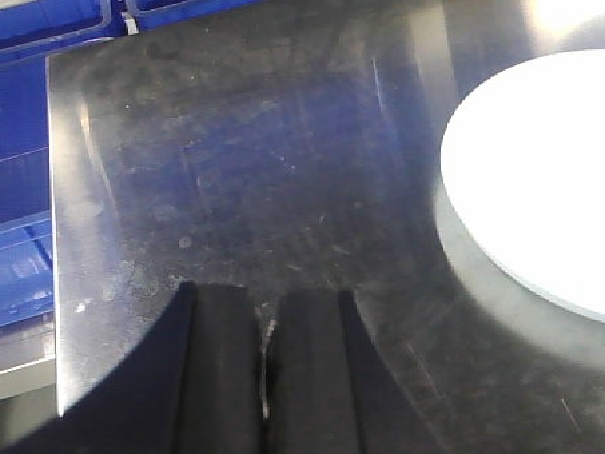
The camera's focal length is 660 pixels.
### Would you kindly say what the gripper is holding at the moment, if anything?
Nothing, as far as visible

### What's the camera depth reading for the spot at pixel column 68, row 247? Tell me briefly.
Estimated at 0.375 m.

### At what distance from the camera does the spot at pixel column 198, row 28 appear? Answer in a sentence.
The camera is 0.492 m from the spot at pixel column 198, row 28.

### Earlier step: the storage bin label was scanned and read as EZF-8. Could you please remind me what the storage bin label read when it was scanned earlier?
The storage bin label read EZF-8.

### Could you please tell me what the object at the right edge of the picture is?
It looks like a round white plate or shallow dish.

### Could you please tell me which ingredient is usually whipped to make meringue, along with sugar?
Egg whites

### Are the camera and the plate near column 584, row 179 separated by more than 0.16 m?
Yes.

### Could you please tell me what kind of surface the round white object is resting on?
A dark, shiny surface

